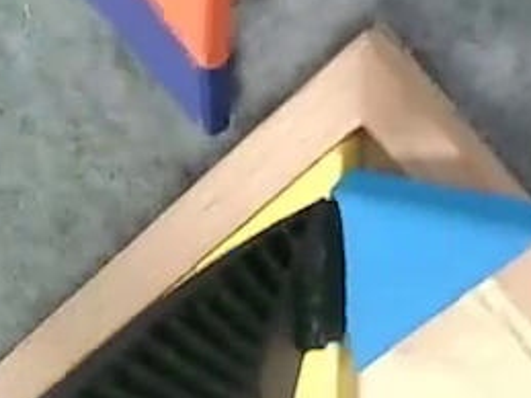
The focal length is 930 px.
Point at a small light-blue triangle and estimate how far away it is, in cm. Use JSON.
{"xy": [423, 241], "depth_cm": 13.7}
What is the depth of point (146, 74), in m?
0.175
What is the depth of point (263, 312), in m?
0.106
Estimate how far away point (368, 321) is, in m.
0.145
